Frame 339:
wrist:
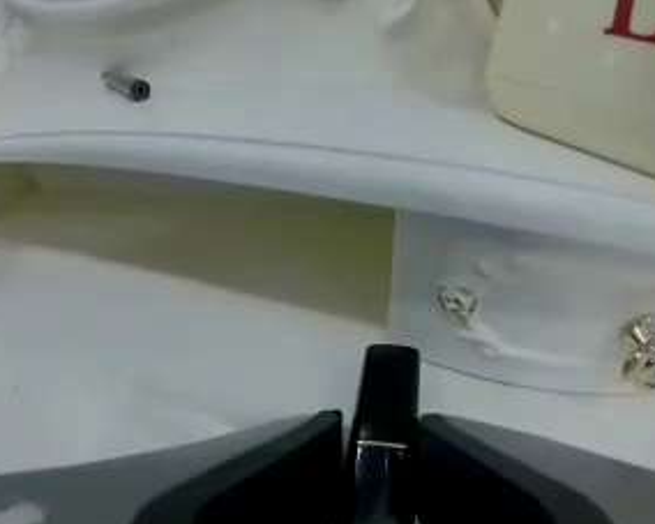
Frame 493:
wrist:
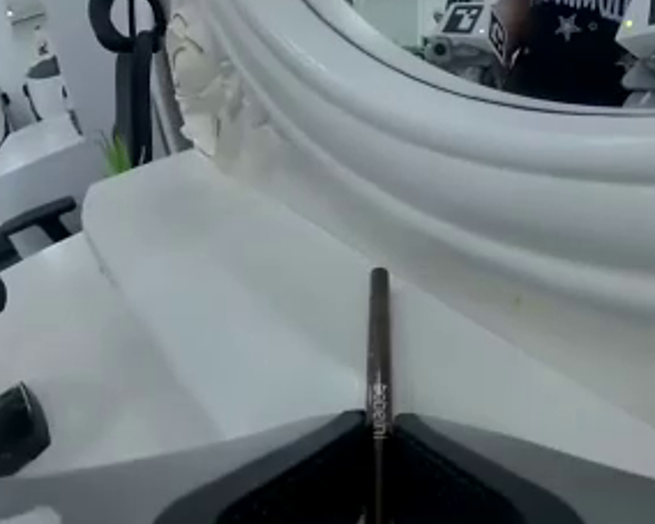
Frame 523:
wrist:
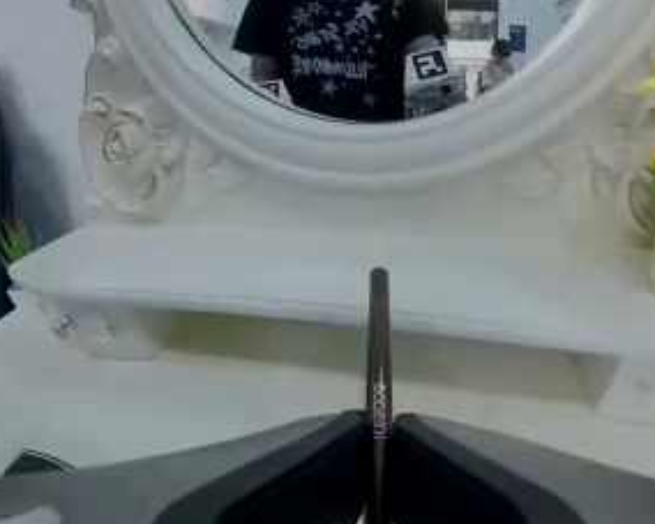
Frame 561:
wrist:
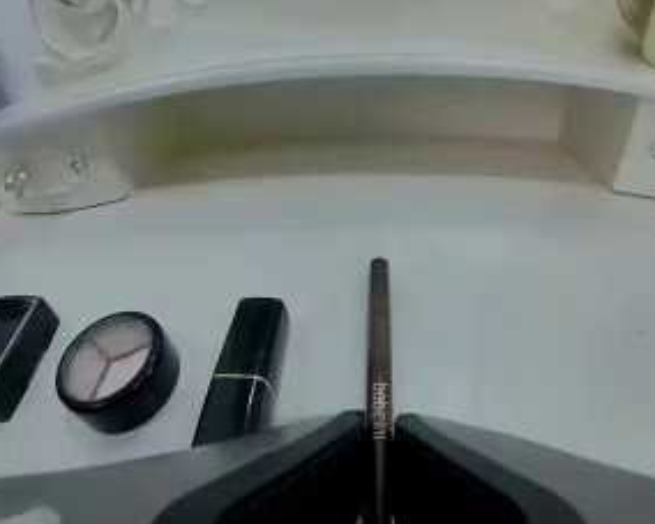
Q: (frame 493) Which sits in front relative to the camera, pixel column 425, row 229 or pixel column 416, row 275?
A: Pixel column 425, row 229 is in front.
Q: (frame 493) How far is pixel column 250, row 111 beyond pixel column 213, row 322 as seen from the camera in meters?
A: It's 0.057 meters deeper.
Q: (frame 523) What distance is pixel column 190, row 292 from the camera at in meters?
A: 0.250 meters from the camera.
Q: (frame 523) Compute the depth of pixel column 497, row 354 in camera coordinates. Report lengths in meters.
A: Close to 0.277 meters.
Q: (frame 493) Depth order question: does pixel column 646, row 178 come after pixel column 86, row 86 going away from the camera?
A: no
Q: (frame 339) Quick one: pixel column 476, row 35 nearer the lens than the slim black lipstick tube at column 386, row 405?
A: no
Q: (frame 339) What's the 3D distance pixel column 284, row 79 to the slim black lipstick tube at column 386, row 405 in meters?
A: Roughly 0.174 meters.
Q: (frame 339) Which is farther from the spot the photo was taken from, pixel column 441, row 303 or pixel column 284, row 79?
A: Pixel column 284, row 79 is further.
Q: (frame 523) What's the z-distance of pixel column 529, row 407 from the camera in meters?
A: The camera is 0.223 meters from pixel column 529, row 407.
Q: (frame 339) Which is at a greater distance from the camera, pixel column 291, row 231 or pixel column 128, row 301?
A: I'd go with pixel column 291, row 231.
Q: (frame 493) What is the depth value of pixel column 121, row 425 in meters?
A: Roughly 0.229 meters.
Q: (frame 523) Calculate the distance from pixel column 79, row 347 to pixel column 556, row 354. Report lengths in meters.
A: Somewhere around 0.466 meters.
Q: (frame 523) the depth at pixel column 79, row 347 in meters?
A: Roughly 0.333 meters.
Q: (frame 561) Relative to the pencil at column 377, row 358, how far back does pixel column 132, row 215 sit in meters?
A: Around 0.125 meters, I think.
